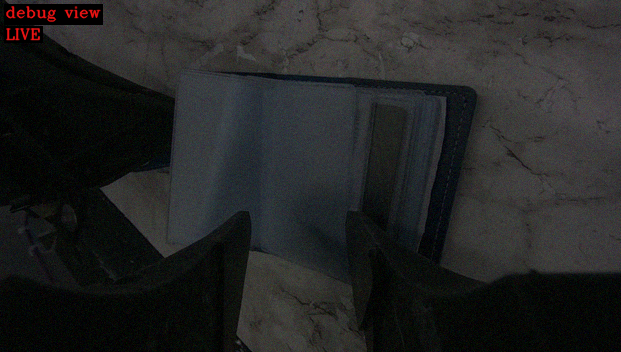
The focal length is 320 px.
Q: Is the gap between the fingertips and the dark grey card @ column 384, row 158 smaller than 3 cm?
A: no
